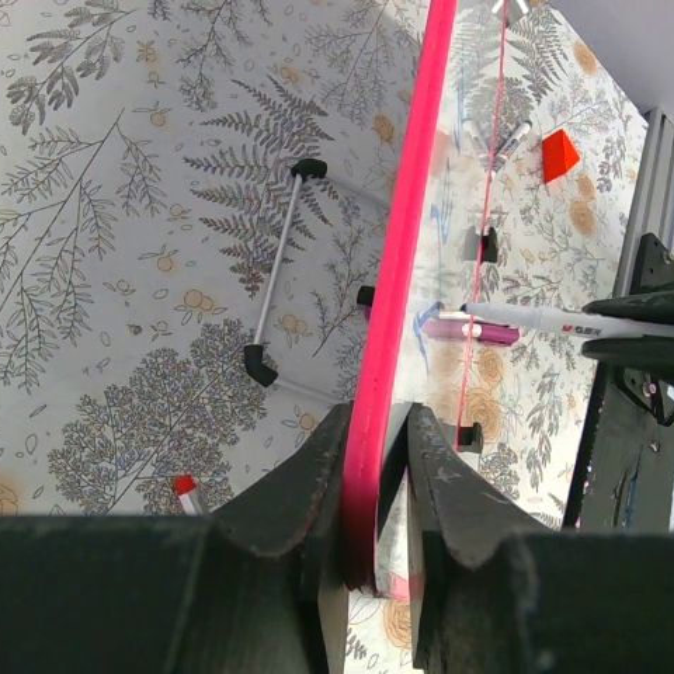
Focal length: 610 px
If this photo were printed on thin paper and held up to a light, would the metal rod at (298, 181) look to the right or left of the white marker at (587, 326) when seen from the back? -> right
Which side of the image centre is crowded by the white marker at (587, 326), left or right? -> right
